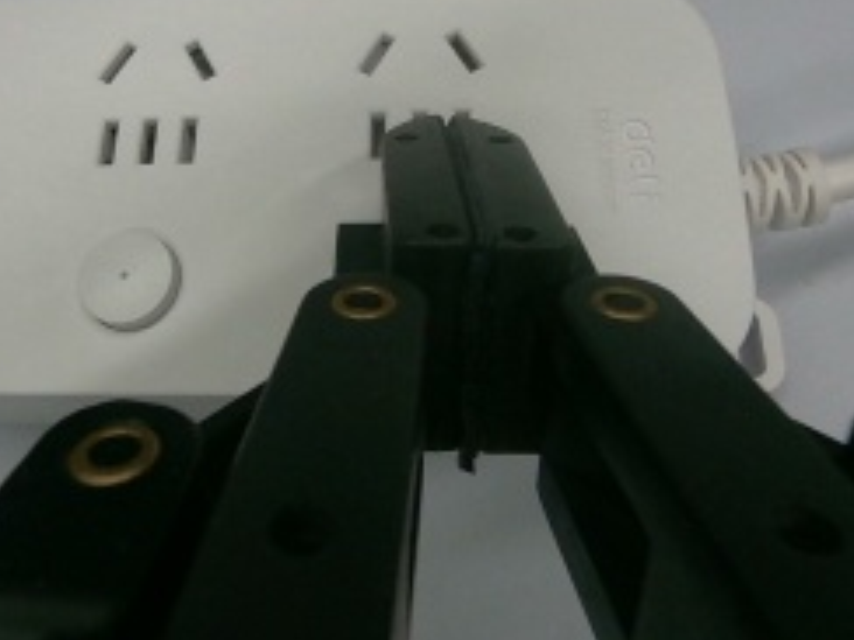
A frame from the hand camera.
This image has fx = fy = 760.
### Do you know how wide the matching button located at (127, 278) is?
1.4 cm

### How far does the camera sit from the white power strip located at (180, 176)?
A: 17.0 cm B: 11.6 cm
B

